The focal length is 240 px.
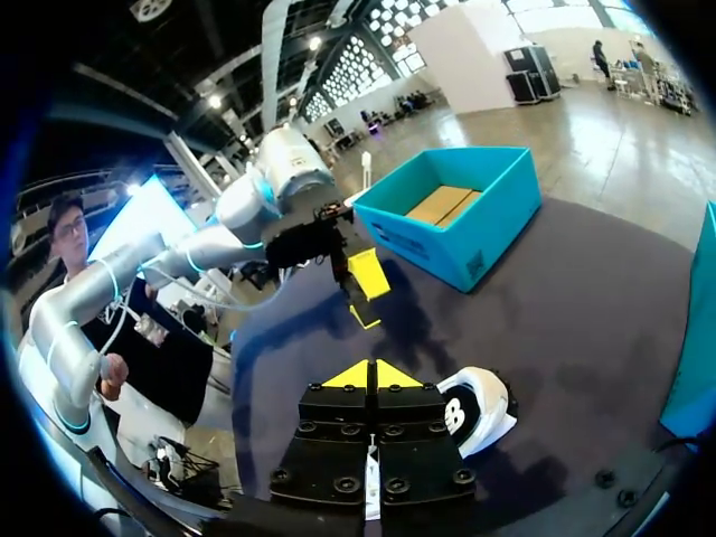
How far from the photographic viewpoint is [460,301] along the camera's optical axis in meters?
0.39

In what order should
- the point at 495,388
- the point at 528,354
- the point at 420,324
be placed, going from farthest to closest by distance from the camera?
the point at 420,324, the point at 528,354, the point at 495,388

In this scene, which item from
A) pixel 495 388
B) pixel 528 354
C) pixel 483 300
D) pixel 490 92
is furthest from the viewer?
pixel 490 92

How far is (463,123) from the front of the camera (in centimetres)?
392.6

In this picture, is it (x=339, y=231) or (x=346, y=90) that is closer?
(x=339, y=231)

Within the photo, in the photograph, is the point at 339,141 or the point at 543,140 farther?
the point at 339,141

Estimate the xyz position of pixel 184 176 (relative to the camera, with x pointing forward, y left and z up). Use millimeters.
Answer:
(4810, 5619, 2929)

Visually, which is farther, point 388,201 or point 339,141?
point 339,141

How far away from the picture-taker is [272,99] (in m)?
5.52

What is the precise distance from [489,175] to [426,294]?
0.35 metres

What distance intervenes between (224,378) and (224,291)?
3.55 m

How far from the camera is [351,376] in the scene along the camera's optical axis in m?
0.10

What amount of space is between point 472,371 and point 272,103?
28.300 ft

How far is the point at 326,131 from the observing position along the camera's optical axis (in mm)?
6691

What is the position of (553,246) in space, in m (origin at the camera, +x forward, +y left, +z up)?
(0.345, -0.334, 0.053)

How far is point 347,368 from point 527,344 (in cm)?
31.8

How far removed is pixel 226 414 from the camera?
65.6cm

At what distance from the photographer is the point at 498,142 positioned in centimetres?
258.4

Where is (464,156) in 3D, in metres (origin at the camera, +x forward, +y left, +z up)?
(0.522, -0.235, 0.308)

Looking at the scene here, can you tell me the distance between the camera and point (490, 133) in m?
2.94

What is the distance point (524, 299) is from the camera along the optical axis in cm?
32.1

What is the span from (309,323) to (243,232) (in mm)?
320

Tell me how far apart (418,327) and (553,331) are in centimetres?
22.9
